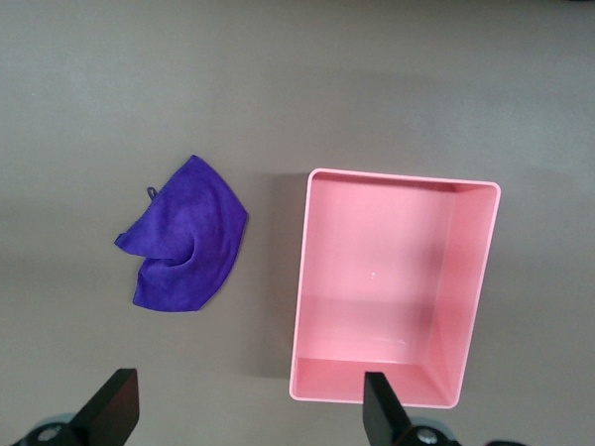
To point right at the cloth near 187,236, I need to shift one hundred twenty millimetres left and eighteen millimetres up.
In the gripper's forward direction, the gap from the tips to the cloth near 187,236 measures four hundred five millimetres.
